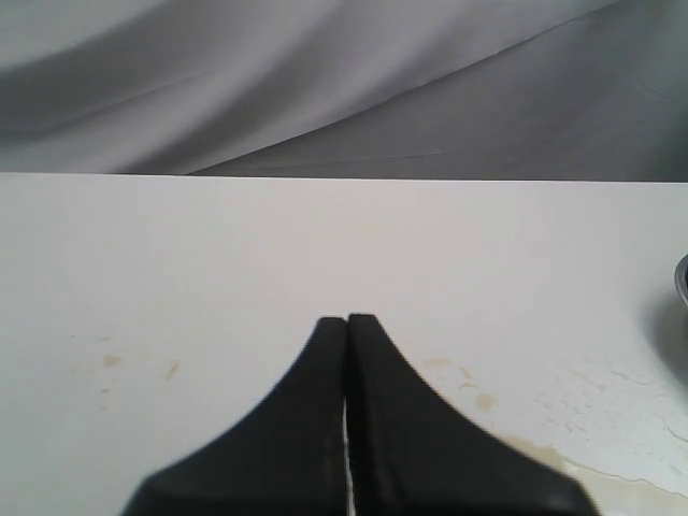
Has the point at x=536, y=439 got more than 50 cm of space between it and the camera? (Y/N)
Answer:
N
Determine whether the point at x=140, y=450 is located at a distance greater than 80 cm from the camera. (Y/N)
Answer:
N
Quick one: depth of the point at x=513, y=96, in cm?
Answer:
109.8
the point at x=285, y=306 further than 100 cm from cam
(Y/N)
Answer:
N
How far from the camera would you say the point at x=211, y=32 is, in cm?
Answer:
100.8
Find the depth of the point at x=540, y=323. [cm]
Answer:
43.6
